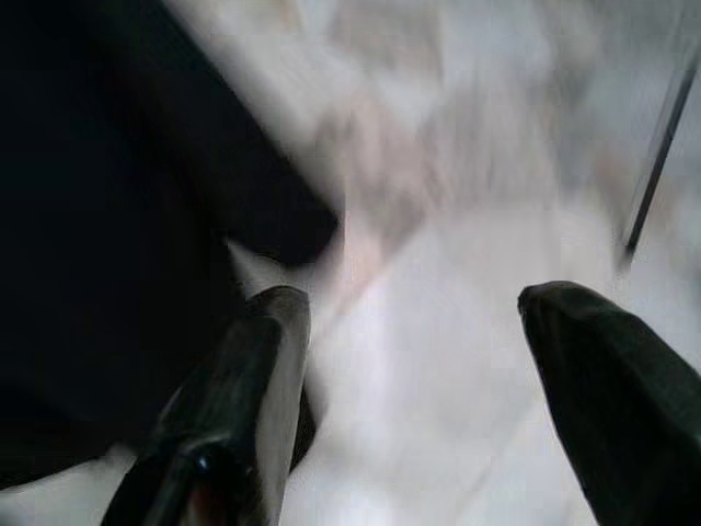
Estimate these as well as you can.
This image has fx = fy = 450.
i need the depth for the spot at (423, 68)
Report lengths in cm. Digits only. 97.4
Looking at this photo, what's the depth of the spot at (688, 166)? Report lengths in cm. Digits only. 91.1
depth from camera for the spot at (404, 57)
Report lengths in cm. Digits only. 98.3
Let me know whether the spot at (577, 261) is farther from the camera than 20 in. Yes.
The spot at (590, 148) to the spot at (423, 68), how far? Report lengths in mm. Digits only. 398
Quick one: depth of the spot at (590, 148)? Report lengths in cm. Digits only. 91.8
